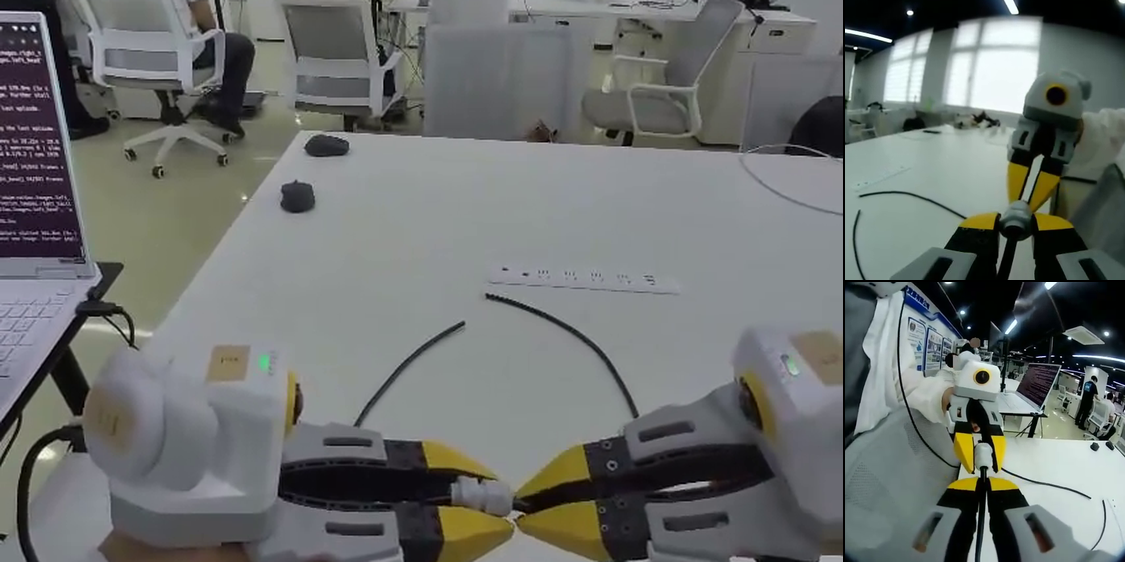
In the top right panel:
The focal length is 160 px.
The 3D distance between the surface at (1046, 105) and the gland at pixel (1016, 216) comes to 0.14 metres.
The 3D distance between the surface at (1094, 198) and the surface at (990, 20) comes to 2.95 metres.
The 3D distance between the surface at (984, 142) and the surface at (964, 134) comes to 0.28 metres.
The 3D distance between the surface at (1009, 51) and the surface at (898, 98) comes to 2.58 metres.
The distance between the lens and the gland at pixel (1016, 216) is 0.09 metres.
